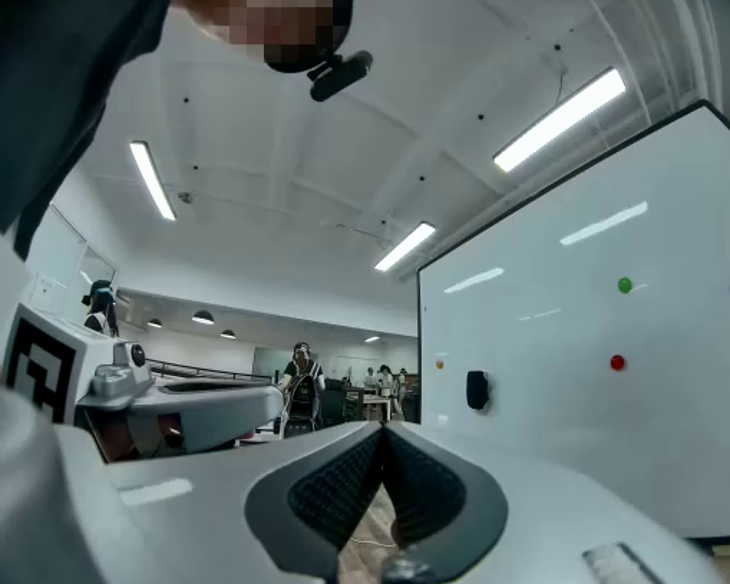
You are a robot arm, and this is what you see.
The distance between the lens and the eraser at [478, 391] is 0.53 meters.
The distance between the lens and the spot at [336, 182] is 2.94 meters.
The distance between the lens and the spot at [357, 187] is 2.98 meters.
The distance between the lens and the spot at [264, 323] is 5.46 meters.
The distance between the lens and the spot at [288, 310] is 4.41 meters.
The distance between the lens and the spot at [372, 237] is 3.96 meters.
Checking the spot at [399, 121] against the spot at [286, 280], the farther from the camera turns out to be the spot at [286, 280].
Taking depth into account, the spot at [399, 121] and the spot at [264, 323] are 5.27 meters apart.
